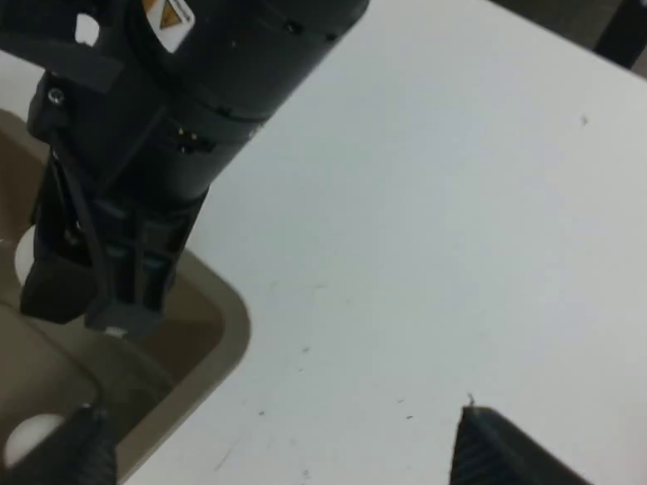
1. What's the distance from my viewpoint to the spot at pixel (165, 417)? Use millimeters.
360 millimeters
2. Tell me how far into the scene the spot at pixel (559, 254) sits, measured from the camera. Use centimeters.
57 centimeters
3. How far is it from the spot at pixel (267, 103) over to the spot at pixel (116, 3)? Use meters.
0.06 meters
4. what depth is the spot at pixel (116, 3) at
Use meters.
0.25 meters
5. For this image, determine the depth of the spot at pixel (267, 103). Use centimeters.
25 centimeters
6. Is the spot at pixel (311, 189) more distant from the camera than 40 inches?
no
